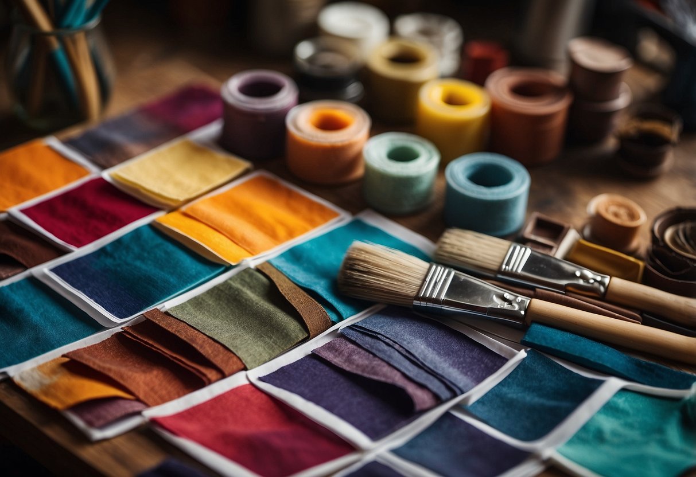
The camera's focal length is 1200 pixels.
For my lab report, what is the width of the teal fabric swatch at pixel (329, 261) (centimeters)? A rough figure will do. about 7 cm
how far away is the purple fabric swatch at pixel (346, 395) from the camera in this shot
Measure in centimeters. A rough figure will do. about 64 cm
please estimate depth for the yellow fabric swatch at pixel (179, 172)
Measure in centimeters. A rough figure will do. about 78 cm
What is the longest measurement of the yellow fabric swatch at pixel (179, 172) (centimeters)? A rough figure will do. about 9 cm
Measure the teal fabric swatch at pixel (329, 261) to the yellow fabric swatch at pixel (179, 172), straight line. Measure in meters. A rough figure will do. about 0.13 m
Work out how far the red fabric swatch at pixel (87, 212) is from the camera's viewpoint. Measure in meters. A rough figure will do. about 0.75 m
